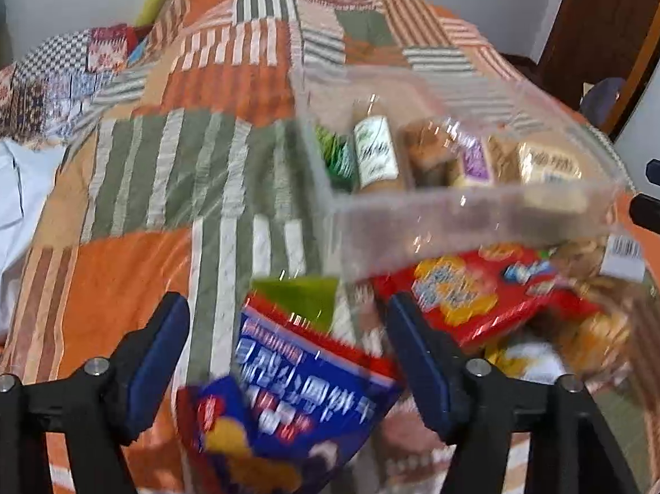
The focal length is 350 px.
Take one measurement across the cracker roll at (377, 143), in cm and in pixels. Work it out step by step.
Physical size ≈ 3.0 cm
Edges: (354, 146), (395, 142)
Apparent size = √((395 − 354)² + (146 − 142)²) = 41 px
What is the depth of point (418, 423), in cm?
14.7
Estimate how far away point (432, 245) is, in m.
0.191
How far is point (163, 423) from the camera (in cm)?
14.8
